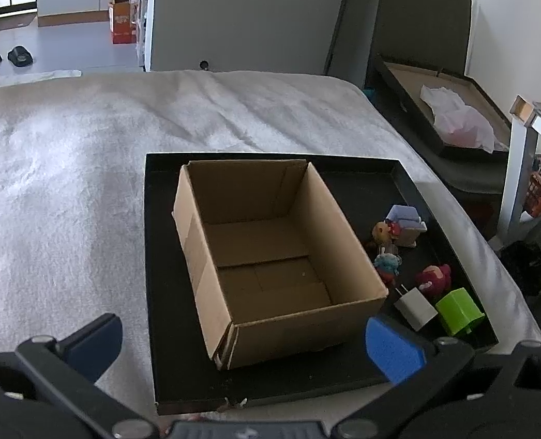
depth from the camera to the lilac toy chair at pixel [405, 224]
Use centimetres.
about 52.3 centimetres
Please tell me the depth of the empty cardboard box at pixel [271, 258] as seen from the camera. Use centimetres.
about 46.4 centimetres
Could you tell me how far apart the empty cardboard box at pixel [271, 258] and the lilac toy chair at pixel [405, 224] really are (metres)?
about 0.204 metres
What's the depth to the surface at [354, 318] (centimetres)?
about 35.0 centimetres
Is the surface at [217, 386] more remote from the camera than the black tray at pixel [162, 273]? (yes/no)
no
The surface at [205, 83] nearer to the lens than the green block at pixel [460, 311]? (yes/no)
no
